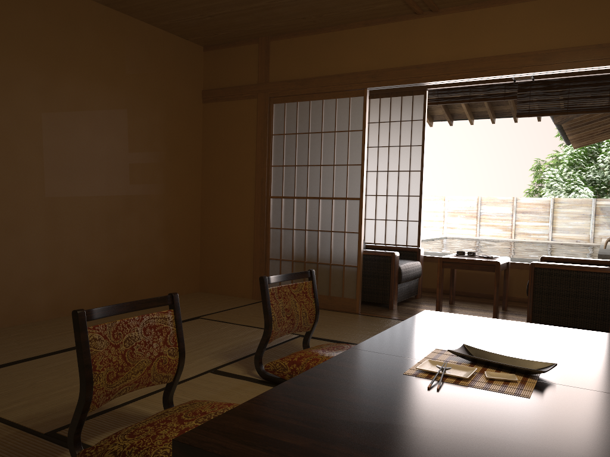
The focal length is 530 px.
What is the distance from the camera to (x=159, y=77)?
4856 millimetres

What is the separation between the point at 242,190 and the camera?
5.17m

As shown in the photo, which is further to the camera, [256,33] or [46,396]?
[256,33]

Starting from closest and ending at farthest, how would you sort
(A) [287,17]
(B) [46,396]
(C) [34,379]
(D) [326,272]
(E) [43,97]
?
(B) [46,396]
(C) [34,379]
(E) [43,97]
(A) [287,17]
(D) [326,272]

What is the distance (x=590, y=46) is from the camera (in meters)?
3.64

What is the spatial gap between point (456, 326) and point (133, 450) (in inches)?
62.4

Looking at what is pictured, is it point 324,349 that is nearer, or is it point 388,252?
point 324,349

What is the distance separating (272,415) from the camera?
1.40 m

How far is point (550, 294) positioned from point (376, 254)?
1489 millimetres

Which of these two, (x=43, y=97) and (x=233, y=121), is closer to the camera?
(x=43, y=97)

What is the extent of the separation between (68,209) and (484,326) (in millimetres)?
3188

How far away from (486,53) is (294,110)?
5113 millimetres

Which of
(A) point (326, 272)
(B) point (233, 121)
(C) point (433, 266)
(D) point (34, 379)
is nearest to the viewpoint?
(D) point (34, 379)

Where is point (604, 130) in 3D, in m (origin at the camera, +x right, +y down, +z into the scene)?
(4.81, -1.75, 8.49)

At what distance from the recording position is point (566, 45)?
12.2ft

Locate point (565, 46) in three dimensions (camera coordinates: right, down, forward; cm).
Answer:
(183, -136, 373)

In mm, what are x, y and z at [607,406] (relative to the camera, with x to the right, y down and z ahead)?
(887, 491, 1550)

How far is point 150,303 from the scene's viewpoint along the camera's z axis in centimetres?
207

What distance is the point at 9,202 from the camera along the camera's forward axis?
3703mm

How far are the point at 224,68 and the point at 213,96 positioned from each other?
0.98ft

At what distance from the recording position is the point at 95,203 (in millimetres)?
4324

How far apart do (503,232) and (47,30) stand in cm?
979

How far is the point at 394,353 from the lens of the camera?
2.04m
